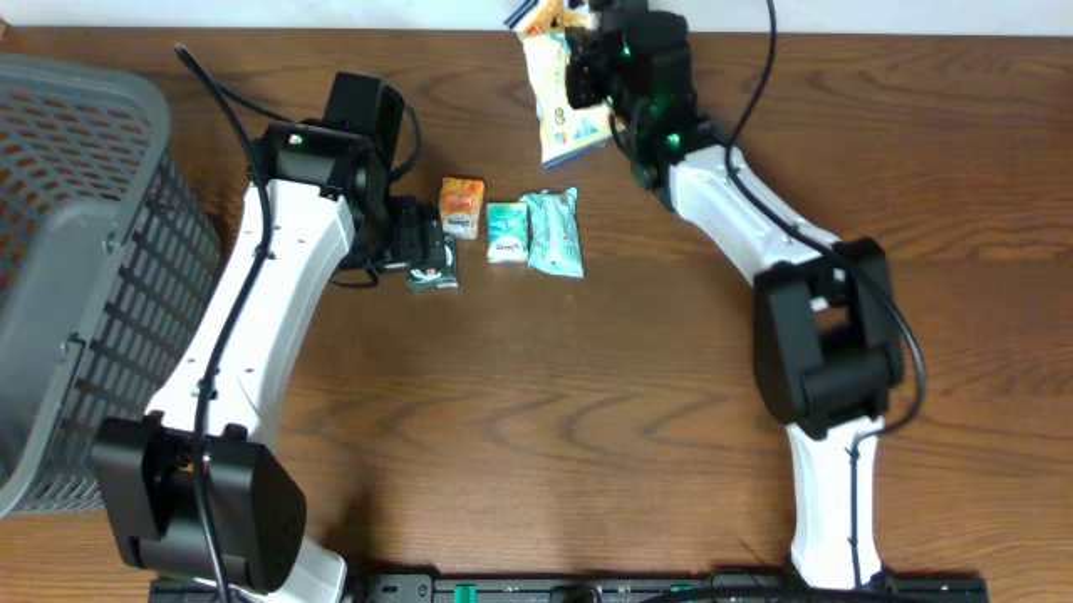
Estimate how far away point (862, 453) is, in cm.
59.6
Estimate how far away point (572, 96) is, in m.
0.822
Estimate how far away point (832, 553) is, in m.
0.644
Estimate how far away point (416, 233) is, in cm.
70.4
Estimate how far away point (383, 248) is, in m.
0.682
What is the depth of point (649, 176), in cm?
71.2
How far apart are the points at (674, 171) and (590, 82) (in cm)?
19.5
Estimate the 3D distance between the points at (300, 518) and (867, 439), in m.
0.420
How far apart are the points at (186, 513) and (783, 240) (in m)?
0.442
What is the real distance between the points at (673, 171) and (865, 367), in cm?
23.7
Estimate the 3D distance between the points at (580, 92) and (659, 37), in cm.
15.1
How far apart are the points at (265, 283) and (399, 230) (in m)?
0.245
